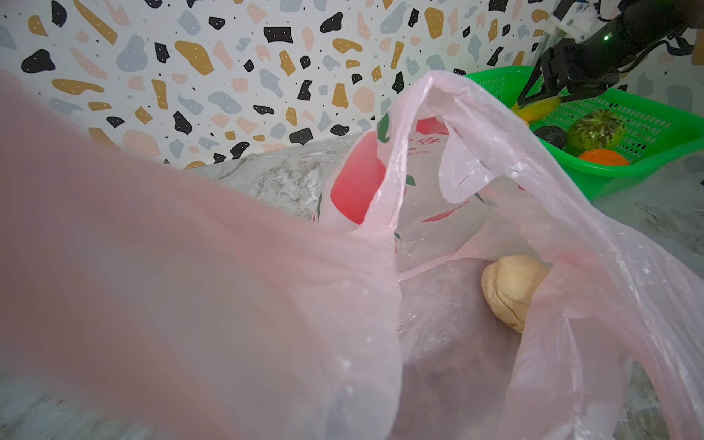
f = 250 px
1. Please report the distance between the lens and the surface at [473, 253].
0.336m.
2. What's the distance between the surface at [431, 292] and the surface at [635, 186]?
0.435m.
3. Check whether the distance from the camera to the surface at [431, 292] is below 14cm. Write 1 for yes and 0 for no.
0
